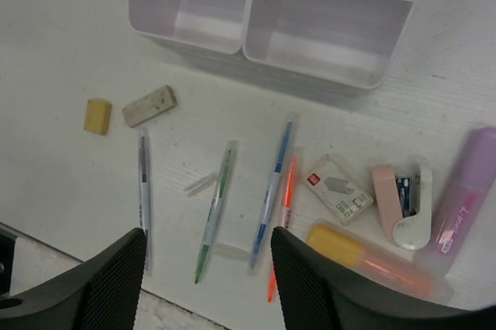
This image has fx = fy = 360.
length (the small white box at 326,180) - 51 mm
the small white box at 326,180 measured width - 29 mm
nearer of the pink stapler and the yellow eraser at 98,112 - the pink stapler
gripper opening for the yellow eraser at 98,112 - 25 mm
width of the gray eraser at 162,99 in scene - 22 mm
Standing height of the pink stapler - 26 mm
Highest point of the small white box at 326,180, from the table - 15 mm
